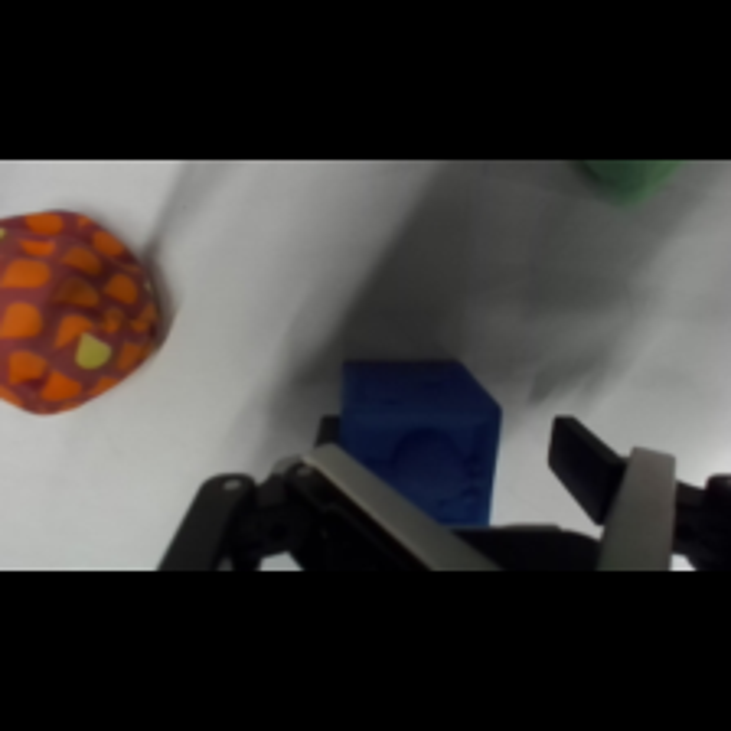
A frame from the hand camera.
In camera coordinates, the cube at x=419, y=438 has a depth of 14.0 cm.
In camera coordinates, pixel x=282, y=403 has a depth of 18.6 cm.
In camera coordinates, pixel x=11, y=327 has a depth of 11.7 cm.
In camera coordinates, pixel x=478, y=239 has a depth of 16.8 cm.
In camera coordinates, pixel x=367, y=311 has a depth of 17.5 cm.
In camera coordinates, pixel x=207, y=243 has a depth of 16.3 cm.
